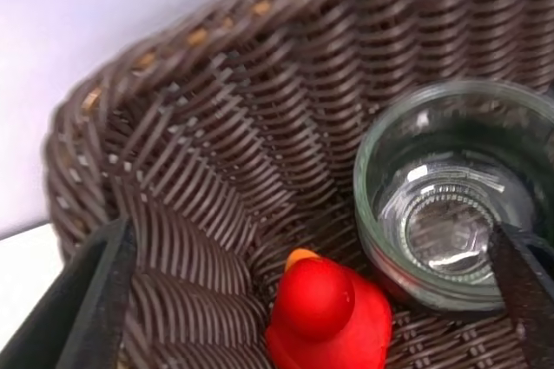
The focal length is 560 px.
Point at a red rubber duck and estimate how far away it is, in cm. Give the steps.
Location: (327, 334)
Edge pixels: (272, 311), (387, 348)
Size in the image = sqrt((387 - 272)^2 + (348 - 311)^2) = 121 px
Physical size: about 4.2 cm
Distance from the camera = focal length * physical size / size in the image = 560 * 4.2 / 121 = 19.4 cm
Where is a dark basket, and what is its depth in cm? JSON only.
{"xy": [204, 139], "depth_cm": 19.1}
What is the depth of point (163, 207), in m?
0.179
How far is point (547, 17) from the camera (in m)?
0.195
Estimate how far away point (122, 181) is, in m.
0.161
